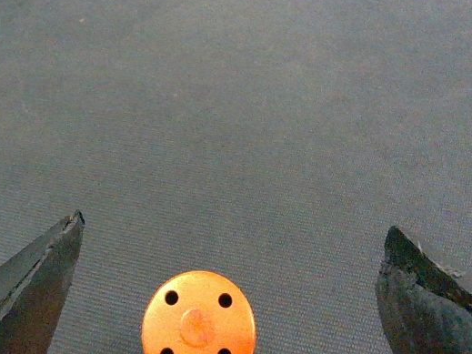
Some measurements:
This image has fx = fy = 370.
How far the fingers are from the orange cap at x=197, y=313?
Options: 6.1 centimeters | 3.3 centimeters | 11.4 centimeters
6.1 centimeters
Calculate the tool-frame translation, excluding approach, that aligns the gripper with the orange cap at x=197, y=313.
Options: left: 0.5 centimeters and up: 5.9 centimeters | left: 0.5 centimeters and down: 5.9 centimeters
left: 0.5 centimeters and down: 5.9 centimeters
